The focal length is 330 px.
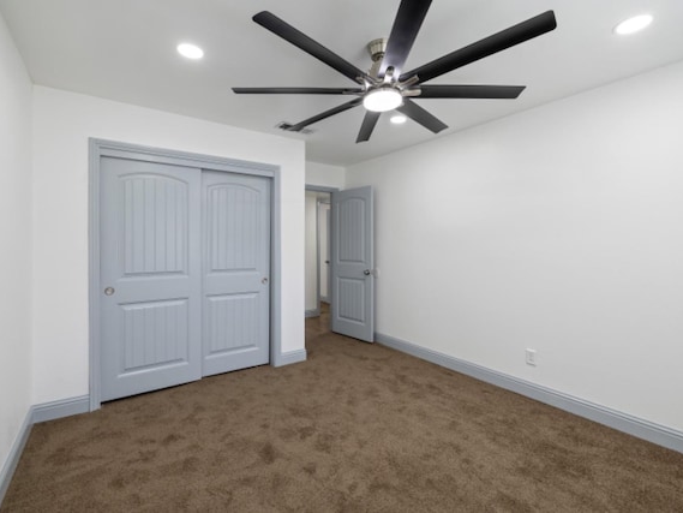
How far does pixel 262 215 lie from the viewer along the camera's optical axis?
3.62 meters

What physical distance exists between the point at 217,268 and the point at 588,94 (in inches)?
139

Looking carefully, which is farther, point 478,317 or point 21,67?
point 478,317

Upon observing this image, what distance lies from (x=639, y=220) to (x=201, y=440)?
3394 millimetres

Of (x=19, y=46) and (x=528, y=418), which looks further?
(x=528, y=418)

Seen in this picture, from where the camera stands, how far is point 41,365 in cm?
248

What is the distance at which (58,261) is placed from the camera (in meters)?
2.53

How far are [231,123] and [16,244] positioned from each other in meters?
1.95

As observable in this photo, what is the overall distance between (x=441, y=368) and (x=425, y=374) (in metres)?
0.29

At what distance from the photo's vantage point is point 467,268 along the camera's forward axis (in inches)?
136

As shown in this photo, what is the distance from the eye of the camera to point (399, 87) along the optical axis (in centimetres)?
178

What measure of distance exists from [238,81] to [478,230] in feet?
8.37

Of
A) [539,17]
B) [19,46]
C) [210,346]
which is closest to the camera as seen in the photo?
[539,17]

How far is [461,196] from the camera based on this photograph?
3.51 m

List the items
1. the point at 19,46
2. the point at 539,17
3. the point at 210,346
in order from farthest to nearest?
the point at 210,346 → the point at 19,46 → the point at 539,17

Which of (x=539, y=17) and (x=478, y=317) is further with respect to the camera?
(x=478, y=317)

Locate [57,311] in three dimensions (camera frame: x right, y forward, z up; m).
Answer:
(-2.17, 2.54, -0.42)

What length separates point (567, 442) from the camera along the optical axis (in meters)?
2.22

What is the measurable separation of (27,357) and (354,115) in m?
3.12

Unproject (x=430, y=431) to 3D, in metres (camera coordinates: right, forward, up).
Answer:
(0.63, 2.34, -1.24)

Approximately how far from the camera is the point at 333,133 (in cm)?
350

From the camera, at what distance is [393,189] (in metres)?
4.29

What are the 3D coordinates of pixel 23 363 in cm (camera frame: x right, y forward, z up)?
(-211, 221, -71)
